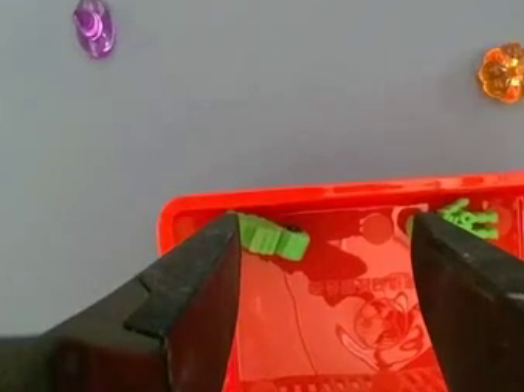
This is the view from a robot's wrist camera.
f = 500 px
For a straight-on approach to the tiny purple trinket, shift the end effector 9 centimeters left and 4 centimeters up.
Looking down the gripper's axis, the fingertips are behind the tiny purple trinket by 11 centimeters.
